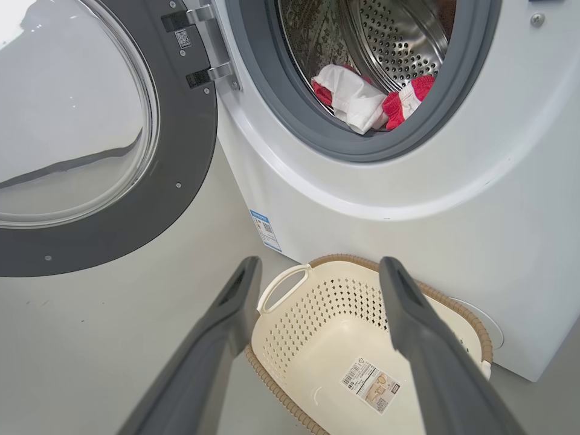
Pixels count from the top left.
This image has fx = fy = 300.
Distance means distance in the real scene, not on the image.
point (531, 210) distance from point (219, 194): 1.035 meters
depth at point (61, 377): 0.638 meters
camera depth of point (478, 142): 0.279 meters
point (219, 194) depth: 1.162 meters
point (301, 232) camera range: 0.596 meters
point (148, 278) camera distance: 0.848 meters
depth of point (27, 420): 0.574 meters
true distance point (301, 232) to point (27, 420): 0.678 meters
